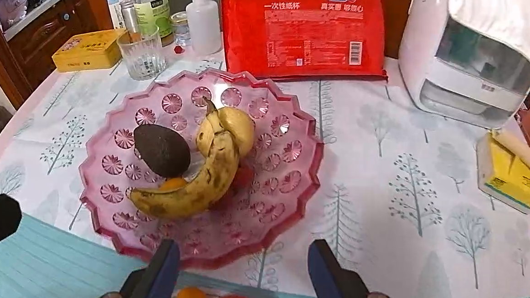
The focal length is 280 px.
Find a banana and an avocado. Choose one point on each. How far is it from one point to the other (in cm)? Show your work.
Banana: at (213, 183), depth ≈ 27.6 cm
Avocado: at (161, 150), depth ≈ 31.7 cm
Offset in the image plane ≈ 7.7 cm
Depth offset = 31.7 - 27.6 = 4.1 cm
Distance = √(offset in the image plane² + depth offset²) = √(7.7² + 4.1²) = 8.7 cm
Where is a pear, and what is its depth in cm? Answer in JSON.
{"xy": [234, 127], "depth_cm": 31.8}
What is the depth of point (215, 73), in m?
0.37
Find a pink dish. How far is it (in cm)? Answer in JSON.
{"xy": [288, 195], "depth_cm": 27.9}
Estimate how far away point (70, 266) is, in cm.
28.6
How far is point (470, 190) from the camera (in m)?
0.32
